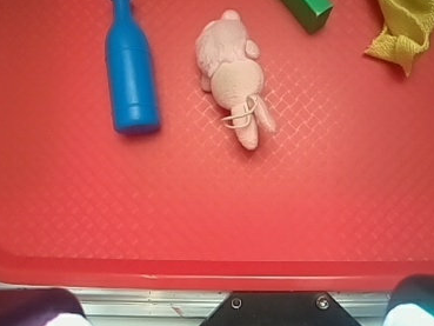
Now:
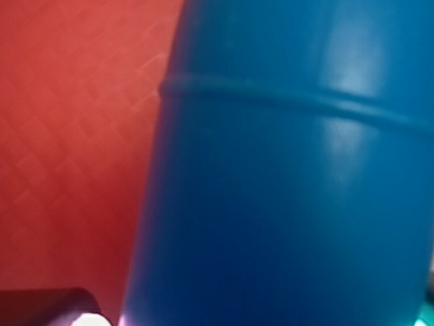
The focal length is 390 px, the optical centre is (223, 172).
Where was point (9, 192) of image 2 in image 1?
[82, 97]
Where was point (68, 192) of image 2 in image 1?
[105, 94]
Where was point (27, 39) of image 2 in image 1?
[85, 38]
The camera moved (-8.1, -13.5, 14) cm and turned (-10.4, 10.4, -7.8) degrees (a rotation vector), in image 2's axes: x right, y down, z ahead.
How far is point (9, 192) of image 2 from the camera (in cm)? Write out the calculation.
Same point in image 1: (82, 97)
Lens distortion: too large to triangulate
Depth ≈ 12.2 cm
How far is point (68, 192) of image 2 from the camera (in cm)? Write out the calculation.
Same point in image 1: (105, 94)
Lens distortion: small
With the camera's turn undone = (105, 94) rotated by (10.4, -10.4, 7.8) degrees = (31, -16)
Shift in y = -16 − 192 = -208 px
Pixels from centre = -16 − 172 = -188 px
Depth = (focal length × move down − pixels from centre × move ahead) ÷ shift = (390 × (-13.5) − (-188) × 14) ÷ (-208) = (-5265 − (-2632)) ÷ (-208) = -2633 ÷ (-208) = 12.7 cm
